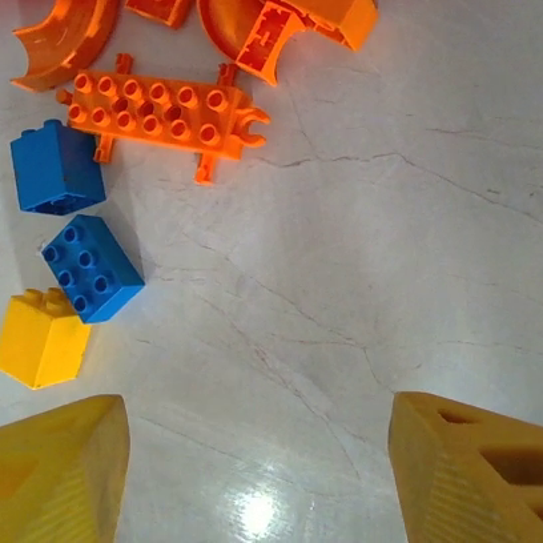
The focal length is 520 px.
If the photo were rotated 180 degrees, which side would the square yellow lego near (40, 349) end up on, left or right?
Right
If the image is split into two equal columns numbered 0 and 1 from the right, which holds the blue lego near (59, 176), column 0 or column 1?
Column 1
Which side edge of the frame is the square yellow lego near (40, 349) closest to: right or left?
Left
